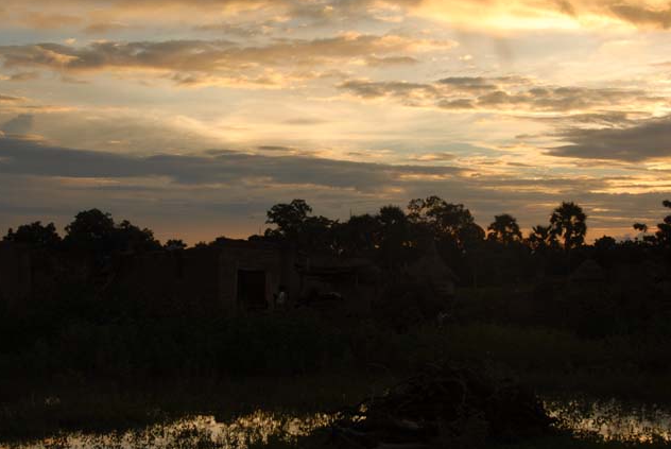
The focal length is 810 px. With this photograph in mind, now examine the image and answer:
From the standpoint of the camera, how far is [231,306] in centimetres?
2450

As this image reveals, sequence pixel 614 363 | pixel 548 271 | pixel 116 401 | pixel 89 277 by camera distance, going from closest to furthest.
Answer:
pixel 116 401 → pixel 614 363 → pixel 89 277 → pixel 548 271

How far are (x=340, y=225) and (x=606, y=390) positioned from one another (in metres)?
47.7

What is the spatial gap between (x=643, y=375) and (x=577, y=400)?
3315mm

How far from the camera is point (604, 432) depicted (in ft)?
35.3

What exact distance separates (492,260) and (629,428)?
5336cm

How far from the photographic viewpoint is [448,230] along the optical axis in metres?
77.8

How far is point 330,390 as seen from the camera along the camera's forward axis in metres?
14.0

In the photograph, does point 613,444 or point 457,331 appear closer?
point 613,444

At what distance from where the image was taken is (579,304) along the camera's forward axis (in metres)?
24.9

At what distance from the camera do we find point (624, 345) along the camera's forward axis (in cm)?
1901

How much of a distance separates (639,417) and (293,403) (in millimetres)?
5328

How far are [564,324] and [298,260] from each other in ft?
30.8

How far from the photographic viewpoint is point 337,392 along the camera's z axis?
13.7 m

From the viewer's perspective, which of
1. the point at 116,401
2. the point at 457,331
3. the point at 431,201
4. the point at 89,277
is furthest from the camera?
the point at 431,201

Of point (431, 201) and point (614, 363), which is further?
point (431, 201)

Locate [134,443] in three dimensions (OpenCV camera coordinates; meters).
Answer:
(-2.48, 2.70, 10.02)

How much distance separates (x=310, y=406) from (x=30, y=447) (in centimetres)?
430

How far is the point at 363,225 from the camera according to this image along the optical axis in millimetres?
64668

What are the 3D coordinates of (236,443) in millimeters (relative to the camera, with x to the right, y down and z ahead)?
(-1200, 2647, 9777)

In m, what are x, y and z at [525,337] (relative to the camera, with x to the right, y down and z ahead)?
(4.95, 2.94, 20.91)

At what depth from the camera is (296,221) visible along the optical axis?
59583 mm

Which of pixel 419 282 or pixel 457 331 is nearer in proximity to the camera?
pixel 457 331
